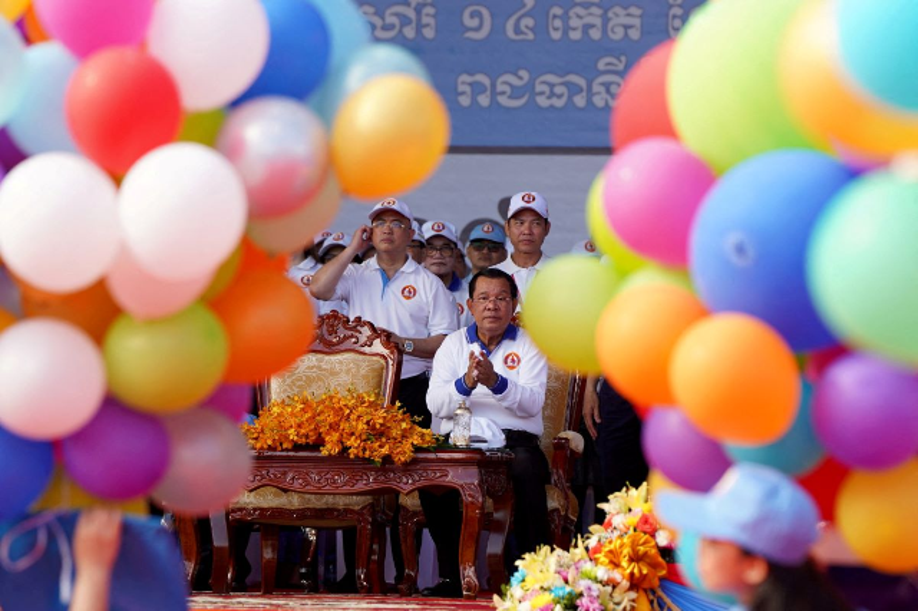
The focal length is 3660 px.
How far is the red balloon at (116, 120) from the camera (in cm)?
756.2
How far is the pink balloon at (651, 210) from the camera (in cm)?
748.1
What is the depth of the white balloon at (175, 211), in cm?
732.2
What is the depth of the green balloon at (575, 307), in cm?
865.0
